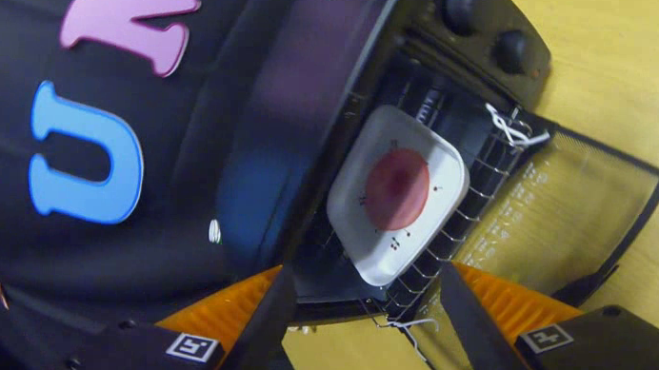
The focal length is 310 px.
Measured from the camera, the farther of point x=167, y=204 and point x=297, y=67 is point x=167, y=204.
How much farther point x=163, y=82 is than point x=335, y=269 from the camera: 22.8 centimeters.
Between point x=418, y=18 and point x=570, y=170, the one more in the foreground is point x=418, y=18.
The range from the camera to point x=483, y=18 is 15.0 centimeters.
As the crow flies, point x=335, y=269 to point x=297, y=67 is 22.6 centimeters.
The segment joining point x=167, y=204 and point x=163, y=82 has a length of 31.5 centimeters.
